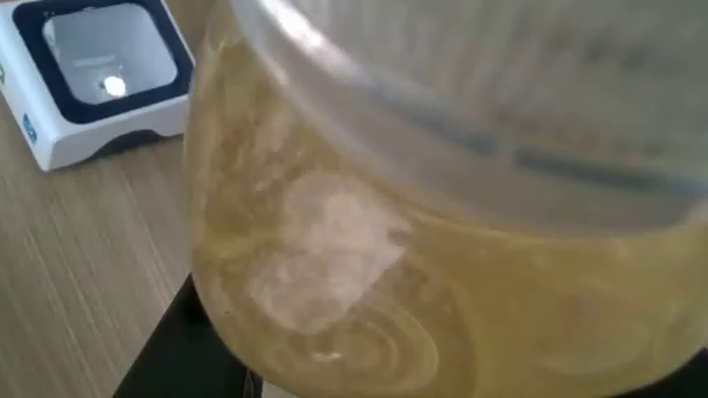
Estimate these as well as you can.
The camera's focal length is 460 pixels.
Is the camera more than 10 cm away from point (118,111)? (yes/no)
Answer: yes
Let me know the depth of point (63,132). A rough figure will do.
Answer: 28 cm
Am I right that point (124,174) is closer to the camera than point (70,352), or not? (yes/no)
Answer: no
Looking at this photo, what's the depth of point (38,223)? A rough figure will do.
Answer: 30 cm
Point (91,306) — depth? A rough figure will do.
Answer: 31 cm
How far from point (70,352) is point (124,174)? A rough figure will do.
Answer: 13 cm
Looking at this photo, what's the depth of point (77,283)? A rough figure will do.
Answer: 30 cm
